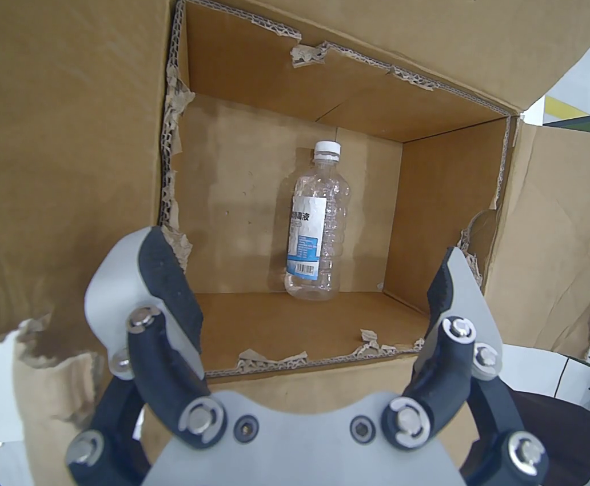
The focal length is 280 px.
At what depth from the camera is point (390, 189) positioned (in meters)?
0.392

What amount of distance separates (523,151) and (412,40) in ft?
0.548

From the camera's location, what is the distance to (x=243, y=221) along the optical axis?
33.1 cm

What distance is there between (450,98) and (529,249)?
169mm

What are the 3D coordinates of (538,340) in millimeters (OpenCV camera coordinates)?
(256, 103, 266)

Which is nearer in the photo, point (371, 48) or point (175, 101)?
point (175, 101)

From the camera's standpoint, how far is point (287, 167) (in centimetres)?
33.9

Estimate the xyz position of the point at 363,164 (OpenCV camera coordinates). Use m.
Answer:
(0.095, -0.109, 0.372)

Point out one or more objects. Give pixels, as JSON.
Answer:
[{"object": "single clear water bottle", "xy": [315, 224]}]

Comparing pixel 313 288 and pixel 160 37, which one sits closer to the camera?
pixel 160 37

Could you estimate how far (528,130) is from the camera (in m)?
0.244

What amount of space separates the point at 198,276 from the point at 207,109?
0.187 metres

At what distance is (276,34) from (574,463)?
104.1 centimetres

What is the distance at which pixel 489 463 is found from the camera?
61 mm

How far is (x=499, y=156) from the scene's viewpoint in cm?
25.1

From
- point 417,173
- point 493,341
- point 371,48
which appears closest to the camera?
point 493,341

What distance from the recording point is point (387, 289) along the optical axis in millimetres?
407

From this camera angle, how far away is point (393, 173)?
1.276 ft
